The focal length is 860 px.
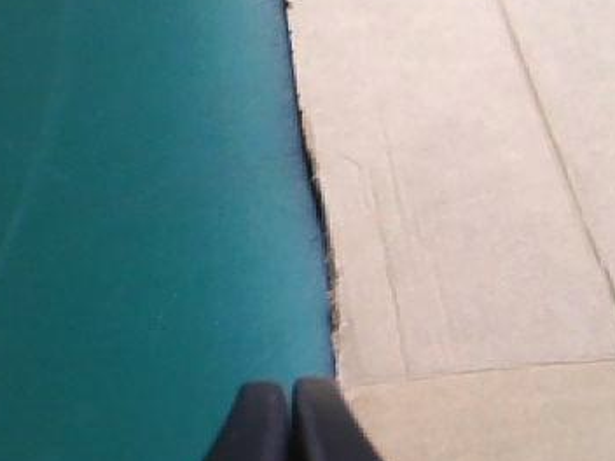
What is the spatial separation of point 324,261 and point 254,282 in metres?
0.027

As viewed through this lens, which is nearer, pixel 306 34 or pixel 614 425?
pixel 614 425

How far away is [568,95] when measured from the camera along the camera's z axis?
0.362 metres

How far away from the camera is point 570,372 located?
290 mm

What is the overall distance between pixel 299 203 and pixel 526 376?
107 millimetres

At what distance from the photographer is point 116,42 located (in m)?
0.401

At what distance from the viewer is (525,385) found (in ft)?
0.946

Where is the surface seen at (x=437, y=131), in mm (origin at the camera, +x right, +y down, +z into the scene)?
(53, -41, 355)

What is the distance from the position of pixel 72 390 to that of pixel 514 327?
154 mm

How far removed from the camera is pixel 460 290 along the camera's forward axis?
1.022 feet

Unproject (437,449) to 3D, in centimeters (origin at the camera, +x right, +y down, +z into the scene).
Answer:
(4.0, 6.8, 27.3)

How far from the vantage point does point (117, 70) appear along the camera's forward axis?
15.34 inches

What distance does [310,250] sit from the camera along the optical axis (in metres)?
0.326

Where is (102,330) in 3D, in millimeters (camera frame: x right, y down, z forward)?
(-74, 36, 310)

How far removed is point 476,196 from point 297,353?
9.5cm

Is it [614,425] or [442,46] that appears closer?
[614,425]

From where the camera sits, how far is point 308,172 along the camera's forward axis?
35.1 centimetres

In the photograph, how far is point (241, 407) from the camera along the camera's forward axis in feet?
0.348

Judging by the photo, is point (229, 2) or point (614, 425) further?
point (229, 2)

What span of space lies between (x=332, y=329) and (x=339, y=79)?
0.406 feet
